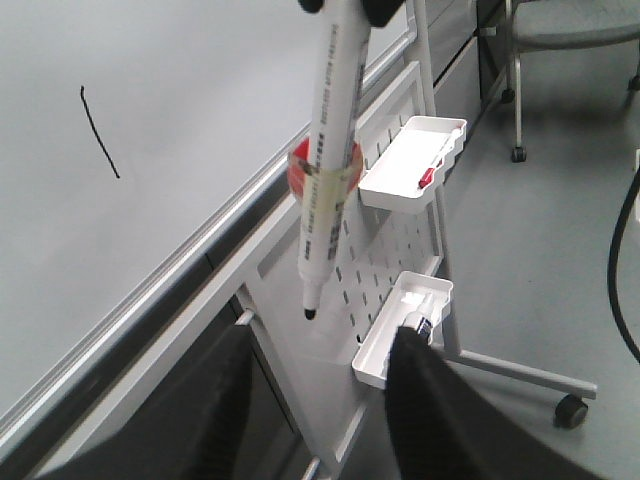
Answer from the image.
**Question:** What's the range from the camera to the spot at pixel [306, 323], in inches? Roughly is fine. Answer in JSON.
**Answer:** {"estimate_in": 22}

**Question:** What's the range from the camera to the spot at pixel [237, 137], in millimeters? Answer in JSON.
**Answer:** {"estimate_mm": 413}

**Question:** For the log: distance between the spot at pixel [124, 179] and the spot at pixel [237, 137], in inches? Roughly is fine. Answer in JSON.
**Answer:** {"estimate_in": 5}

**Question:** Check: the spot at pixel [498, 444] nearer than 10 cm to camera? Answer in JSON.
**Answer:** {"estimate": true}

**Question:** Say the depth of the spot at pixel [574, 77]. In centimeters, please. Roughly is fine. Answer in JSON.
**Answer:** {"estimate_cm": 236}

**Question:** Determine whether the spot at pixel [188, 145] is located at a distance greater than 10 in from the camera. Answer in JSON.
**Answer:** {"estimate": true}

